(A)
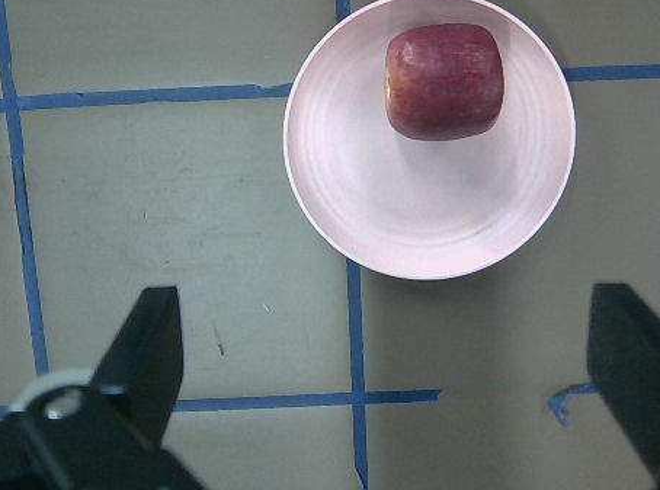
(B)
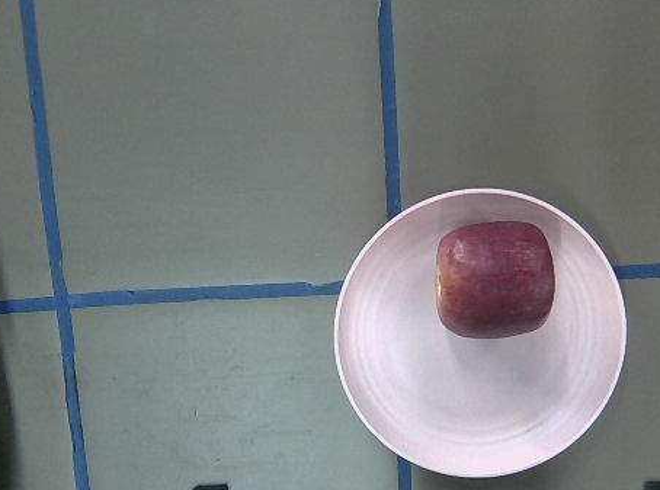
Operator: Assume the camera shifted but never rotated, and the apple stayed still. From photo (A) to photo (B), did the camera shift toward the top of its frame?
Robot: Yes
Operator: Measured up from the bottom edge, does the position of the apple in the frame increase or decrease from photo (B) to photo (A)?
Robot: Increase
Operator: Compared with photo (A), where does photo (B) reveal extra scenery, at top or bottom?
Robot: Top
